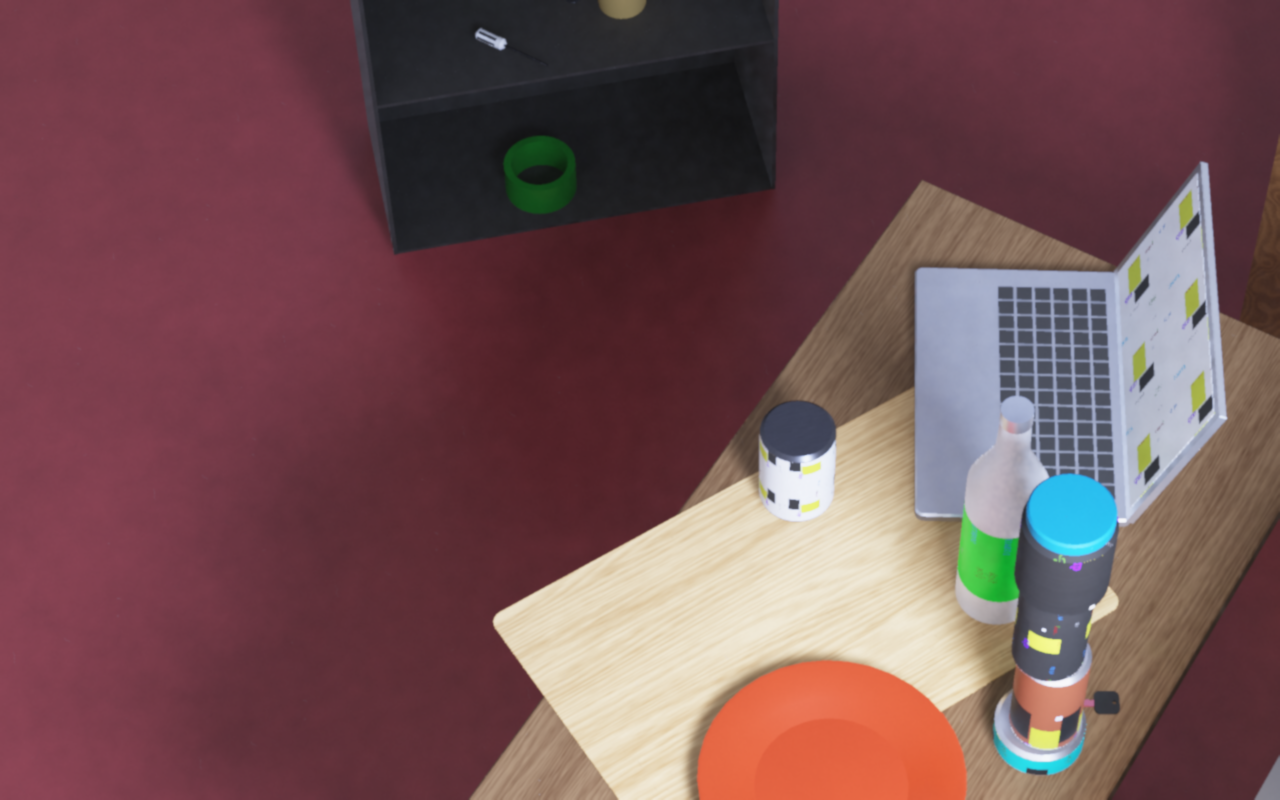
1. What is the depth value of the jar seen at [1066, 545]? [m] Reply in plain English.
It's about 2.57 m away.
2. From where this photo was taken, how far away is the can seen at [797, 460]? [m] Reply in plain English.
I'd estimate 2.97 m.
3. Depth to the surface at [1085, 729], please. [m] Reply in plain English.
It's about 2.88 m away.
4. Work out how far the laptop seen at [1076, 362] is from the camera's viewpoint. [m] Reply in plain English.
It's roughly 3.15 m from the lens.
5. Distance of the jar seen at [1066, 545] relative to the can seen at [797, 460]? [m] Reply in plain English.
About 0.45 m, straight-line.
6. Could you tell me how far apart the laptop seen at [1076, 362] and the key seen at [1104, 702] really are? [m] Reply in plain English.
It's about 0.39 m.
7. What's the distance from my viewpoint to the key seen at [1104, 702]? [m] Reply in plain English.
About 2.93 m.
8. Let me check the distance from the surface at [772, 482] to the surface at [970, 384]. [m] Reply in plain English.
roughly 0.26 m
